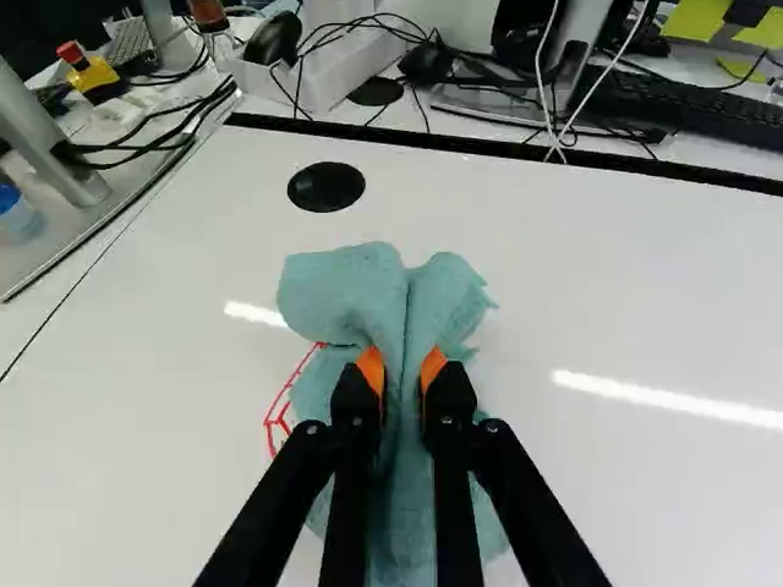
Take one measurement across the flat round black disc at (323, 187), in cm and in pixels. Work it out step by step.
Physical size ~ 8.6 cm
Endpoints: (286, 187), (365, 187)
Size in the image = 365 - 286 = 79 px
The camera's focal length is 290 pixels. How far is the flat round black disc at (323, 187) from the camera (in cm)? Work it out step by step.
Distance = focal length * physical size / size in the image = 290 * 8.6 / 79 = 31.6 cm
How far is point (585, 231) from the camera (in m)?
0.300
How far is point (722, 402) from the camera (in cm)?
20.8
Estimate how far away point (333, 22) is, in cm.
39.4
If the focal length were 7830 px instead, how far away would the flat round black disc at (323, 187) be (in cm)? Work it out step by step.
Distance = focal length * physical size / size in the image = 7830 * 8.6 / 79 = 852.4 cm
